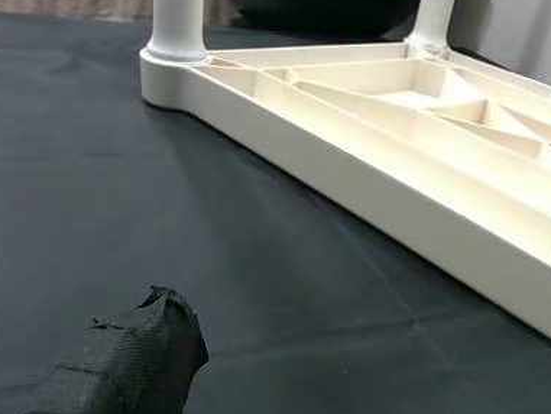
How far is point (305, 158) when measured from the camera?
0.355 meters

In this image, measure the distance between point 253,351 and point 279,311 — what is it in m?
0.028

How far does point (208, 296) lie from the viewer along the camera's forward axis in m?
0.245

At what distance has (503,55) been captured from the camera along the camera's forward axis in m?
0.761

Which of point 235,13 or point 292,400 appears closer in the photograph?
point 292,400

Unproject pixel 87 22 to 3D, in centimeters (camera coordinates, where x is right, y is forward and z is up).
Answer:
(-19.3, 65.4, 19.1)

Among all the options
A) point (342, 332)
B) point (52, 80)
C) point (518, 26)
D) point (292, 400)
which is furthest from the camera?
point (518, 26)

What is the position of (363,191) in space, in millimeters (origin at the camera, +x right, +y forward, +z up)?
(50, 324, 9)

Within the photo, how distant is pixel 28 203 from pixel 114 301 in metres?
0.090

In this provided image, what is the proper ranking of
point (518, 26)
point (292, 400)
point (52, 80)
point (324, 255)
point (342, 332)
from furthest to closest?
1. point (518, 26)
2. point (52, 80)
3. point (324, 255)
4. point (342, 332)
5. point (292, 400)

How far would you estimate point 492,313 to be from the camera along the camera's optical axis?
0.257 m

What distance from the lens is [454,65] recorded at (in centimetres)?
57.8

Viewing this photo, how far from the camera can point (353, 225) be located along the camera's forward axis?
31.9cm

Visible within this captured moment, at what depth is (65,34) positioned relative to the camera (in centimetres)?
59.7

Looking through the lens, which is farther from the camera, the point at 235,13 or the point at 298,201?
the point at 235,13

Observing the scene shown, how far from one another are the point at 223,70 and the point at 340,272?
0.227 metres

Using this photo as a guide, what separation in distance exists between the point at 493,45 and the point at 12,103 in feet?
2.008

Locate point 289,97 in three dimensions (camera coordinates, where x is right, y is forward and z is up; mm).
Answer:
(12, 426, 78)

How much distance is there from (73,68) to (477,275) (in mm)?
367

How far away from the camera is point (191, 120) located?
43.0cm

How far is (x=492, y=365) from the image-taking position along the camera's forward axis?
0.223 metres

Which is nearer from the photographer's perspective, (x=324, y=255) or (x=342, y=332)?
(x=342, y=332)

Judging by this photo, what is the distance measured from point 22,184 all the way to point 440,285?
0.214m
